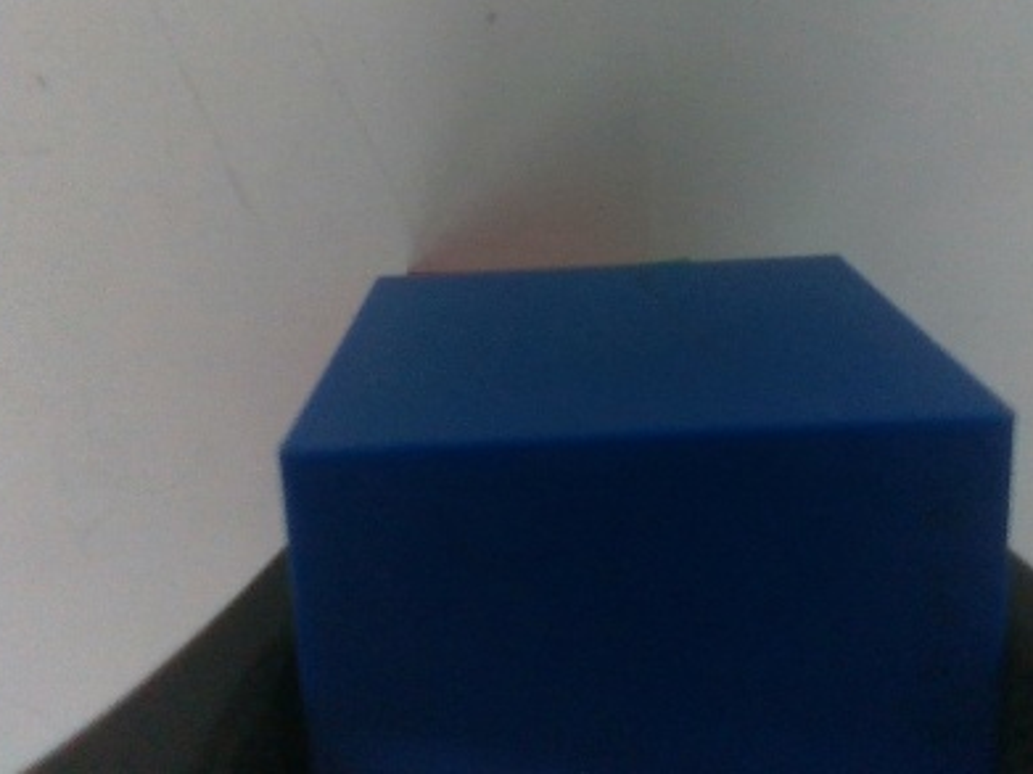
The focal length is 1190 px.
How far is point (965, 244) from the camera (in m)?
0.245
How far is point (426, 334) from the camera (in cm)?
15.4
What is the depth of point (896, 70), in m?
0.236
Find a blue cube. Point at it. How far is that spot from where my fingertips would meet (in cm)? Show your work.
Where the fingertips would meet: pixel (633, 610), depth ~ 11.9 cm
Blue cube: pixel (651, 468), depth ~ 9.7 cm
Forward = object depth - fingertip depth = 9.7 - 11.9 = -2.2 cm
Right of the fingertips ~ 0.1 cm
Down from the fingertips ~ -1.7 cm
Straight-line distance = sqrt(forward**2 + right**2 + down**2) = sqrt((-2.2)**2 + 0.1**2 + (-1.7)**2) = 2.8 cm
